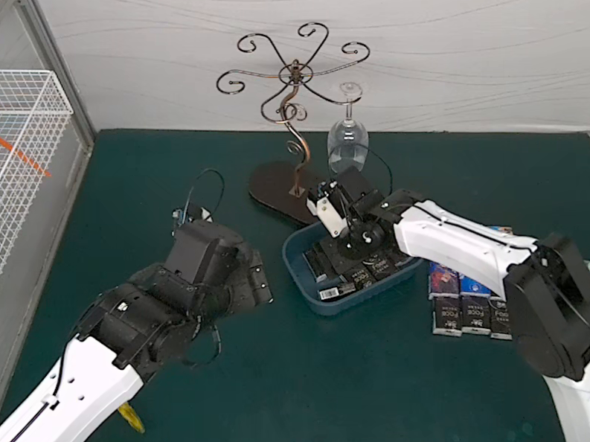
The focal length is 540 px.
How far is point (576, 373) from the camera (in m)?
0.564
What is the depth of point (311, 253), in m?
0.886
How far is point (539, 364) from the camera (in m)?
0.569
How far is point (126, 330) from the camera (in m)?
0.492
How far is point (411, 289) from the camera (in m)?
0.997
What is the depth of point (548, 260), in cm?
58.9
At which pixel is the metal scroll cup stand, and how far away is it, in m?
(284, 106), 0.959 m
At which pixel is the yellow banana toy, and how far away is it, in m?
(126, 411), 0.801 m
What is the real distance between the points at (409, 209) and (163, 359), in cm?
35.2
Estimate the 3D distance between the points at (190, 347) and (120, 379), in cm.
8.0
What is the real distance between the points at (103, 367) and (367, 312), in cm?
56.5
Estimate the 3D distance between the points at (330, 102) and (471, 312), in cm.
43.9
